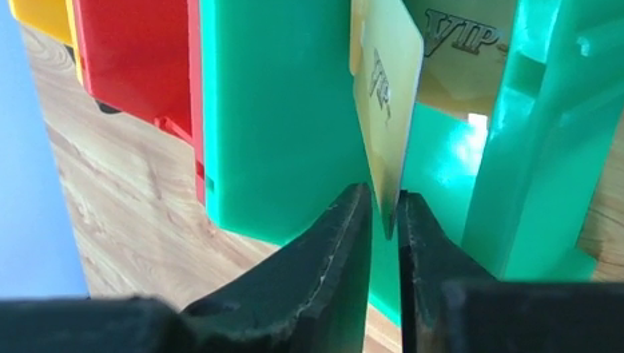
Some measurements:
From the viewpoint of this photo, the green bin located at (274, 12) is 18.8 centimetres away.
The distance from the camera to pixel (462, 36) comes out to 16.3 centimetres.
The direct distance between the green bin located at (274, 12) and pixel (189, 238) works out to 33.1 centimetres.
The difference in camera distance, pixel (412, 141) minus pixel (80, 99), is -37.0 centimetres.
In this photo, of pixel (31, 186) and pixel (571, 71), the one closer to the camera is pixel (571, 71).
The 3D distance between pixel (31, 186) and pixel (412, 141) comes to 71.4 centimetres.
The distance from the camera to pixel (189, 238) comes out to 49.1 centimetres.
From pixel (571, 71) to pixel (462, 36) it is 7.1 centimetres.
